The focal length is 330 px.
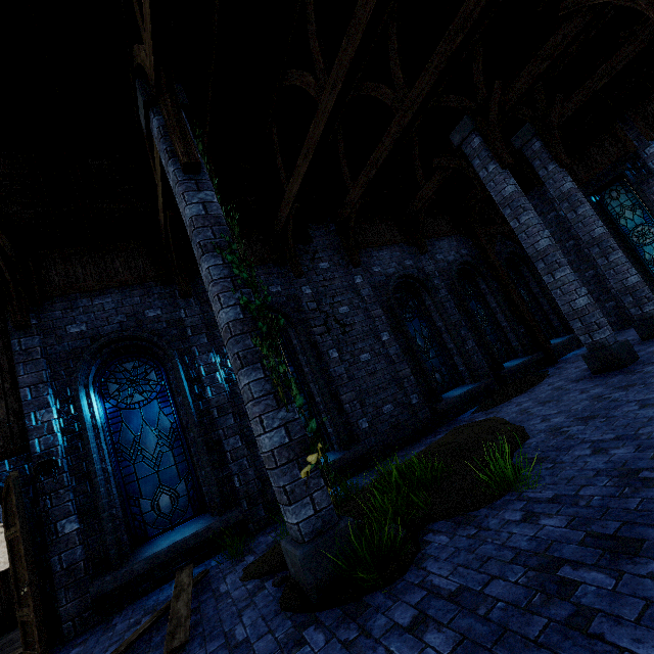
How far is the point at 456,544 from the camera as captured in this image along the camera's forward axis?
10.5ft

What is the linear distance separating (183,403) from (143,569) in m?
2.83

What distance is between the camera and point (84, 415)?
599cm

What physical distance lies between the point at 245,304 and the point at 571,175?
51.8 ft

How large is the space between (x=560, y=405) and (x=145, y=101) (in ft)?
28.7

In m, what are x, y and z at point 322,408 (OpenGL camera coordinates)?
(-0.11, -2.00, -8.03)

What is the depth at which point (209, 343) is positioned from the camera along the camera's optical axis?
24.8 ft

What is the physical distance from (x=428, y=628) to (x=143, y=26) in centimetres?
759

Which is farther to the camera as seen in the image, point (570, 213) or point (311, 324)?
point (570, 213)

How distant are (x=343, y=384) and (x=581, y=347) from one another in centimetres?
1060

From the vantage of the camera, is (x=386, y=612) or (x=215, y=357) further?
(x=215, y=357)

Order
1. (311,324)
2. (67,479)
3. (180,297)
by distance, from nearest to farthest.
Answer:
(67,479) < (180,297) < (311,324)

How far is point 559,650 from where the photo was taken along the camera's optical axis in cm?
178

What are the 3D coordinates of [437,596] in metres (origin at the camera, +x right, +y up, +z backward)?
(0.88, -2.13, -2.59)

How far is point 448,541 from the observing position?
3312mm

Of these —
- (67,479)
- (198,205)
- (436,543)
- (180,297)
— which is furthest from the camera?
(180,297)

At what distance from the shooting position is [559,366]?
1086 centimetres

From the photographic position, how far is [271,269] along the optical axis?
905 cm

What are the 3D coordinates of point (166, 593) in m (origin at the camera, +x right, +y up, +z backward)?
(-2.61, -4.31, -5.30)

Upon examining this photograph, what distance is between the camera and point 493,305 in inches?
480

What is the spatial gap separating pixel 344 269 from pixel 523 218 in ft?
15.9

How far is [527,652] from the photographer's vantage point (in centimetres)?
184

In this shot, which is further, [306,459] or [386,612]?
[306,459]
